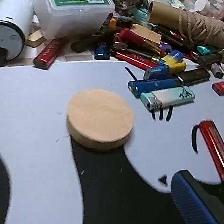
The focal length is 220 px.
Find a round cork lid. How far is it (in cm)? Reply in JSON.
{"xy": [100, 118], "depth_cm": 21.1}
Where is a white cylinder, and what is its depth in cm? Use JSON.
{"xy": [6, 26], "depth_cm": 24.8}
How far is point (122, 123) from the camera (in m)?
0.210
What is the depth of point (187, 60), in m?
0.358
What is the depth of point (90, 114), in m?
0.212
